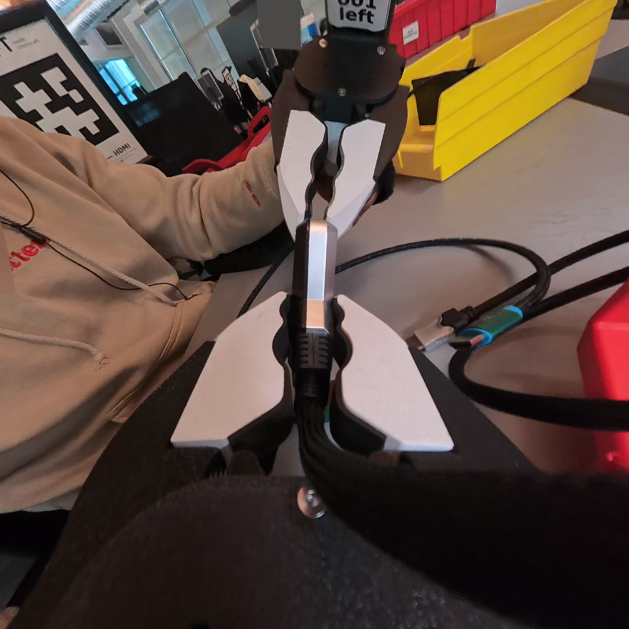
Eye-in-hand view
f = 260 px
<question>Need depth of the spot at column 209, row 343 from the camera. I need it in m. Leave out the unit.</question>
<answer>0.094</answer>
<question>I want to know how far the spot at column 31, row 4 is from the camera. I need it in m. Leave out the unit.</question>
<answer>0.509</answer>
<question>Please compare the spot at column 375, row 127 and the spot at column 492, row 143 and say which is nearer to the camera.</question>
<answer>spot at column 375, row 127</answer>
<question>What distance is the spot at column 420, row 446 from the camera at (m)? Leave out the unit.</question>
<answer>0.063</answer>
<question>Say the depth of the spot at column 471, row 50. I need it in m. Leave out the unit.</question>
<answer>0.471</answer>
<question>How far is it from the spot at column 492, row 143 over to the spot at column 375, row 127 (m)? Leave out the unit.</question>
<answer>0.294</answer>
